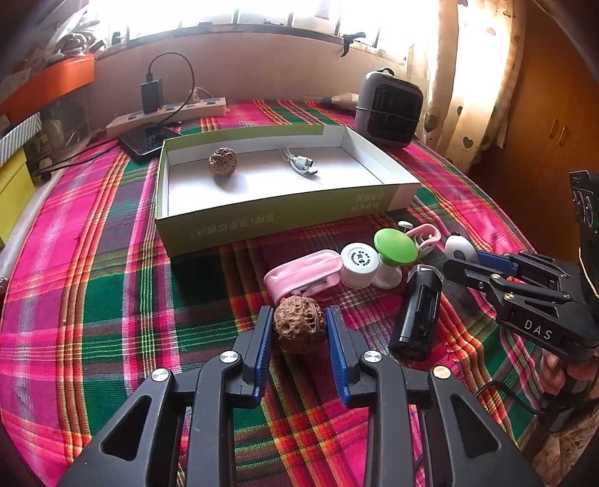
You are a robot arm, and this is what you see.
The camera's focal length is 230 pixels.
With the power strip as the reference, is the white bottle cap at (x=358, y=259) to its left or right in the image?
right

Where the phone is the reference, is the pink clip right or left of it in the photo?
right

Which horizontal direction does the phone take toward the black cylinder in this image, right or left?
right

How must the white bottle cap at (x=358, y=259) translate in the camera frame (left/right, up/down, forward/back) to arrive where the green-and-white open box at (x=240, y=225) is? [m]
left: 0.080 m, then up: 0.023 m, then forward: 0.006 m

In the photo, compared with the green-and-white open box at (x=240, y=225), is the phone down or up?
up

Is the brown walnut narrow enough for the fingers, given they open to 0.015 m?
no

